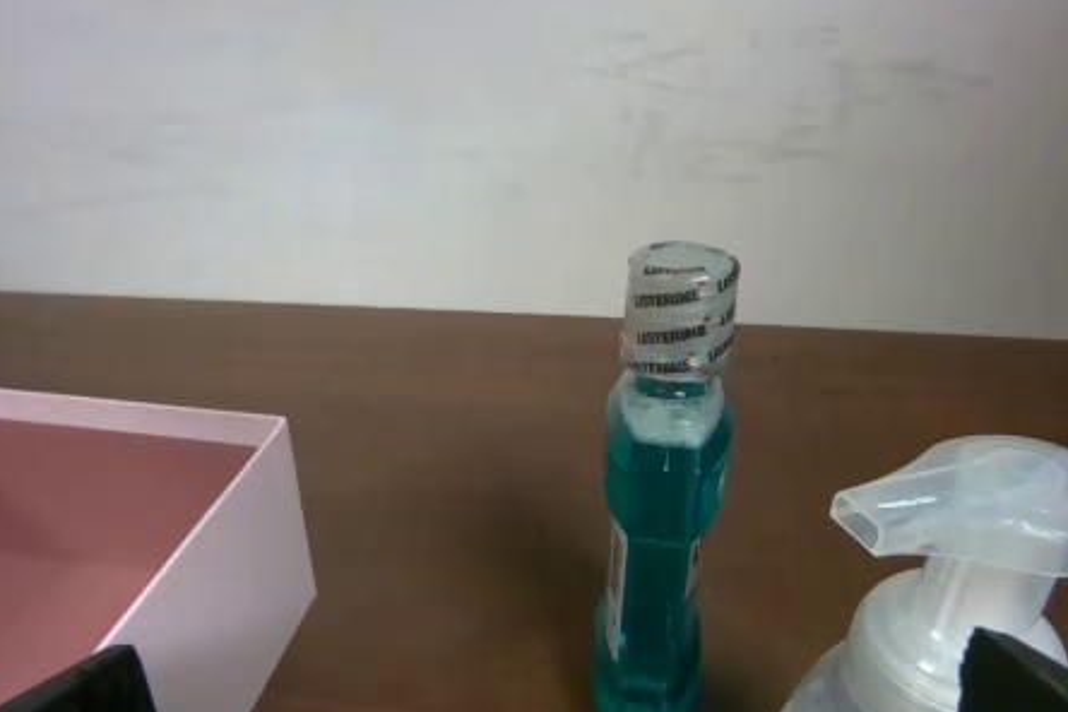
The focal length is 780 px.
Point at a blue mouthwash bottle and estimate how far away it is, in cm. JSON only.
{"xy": [667, 407], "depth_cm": 21.6}
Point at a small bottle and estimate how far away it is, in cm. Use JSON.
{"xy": [999, 503], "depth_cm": 13.9}
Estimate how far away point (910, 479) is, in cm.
14.2
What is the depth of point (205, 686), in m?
0.259
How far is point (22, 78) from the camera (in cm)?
57.6
